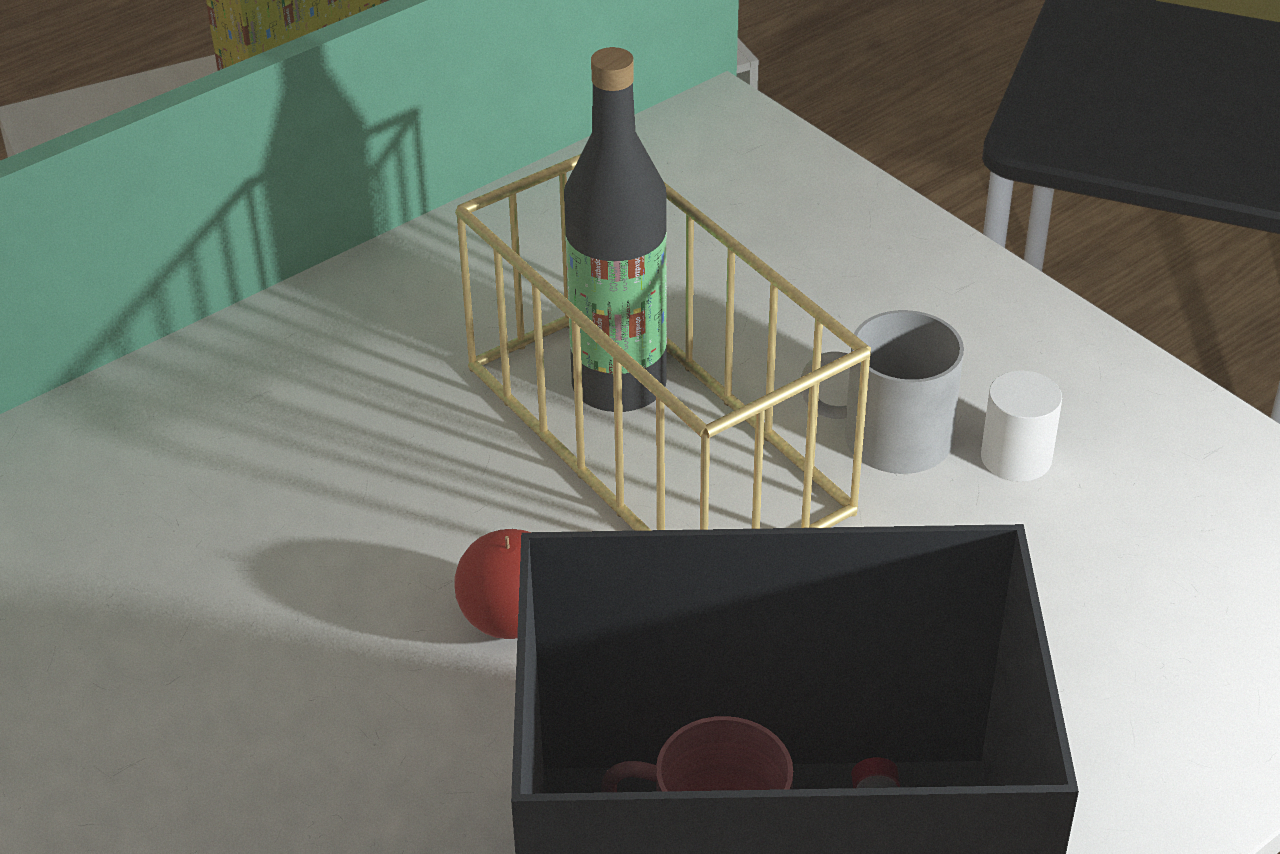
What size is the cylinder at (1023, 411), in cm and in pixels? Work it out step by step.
Physical size: about 8.3 cm
Edge pixels: (1013, 480), (1029, 371)
Size in the image = sqrt((1029 - 1013)^2 + (480 - 371)^2) = 110 px
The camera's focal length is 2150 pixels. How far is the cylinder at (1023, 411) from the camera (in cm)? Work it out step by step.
Distance from the camera = focal length * physical size / size in the image = 2150 * 8.3 / 110 = 162.2 cm
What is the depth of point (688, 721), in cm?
139.5
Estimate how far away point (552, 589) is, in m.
1.31
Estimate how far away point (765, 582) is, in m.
1.31
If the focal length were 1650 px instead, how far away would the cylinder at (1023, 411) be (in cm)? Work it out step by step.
Distance from the camera = focal length * physical size / size in the image = 1650 * 8.3 / 110 = 124.5 cm
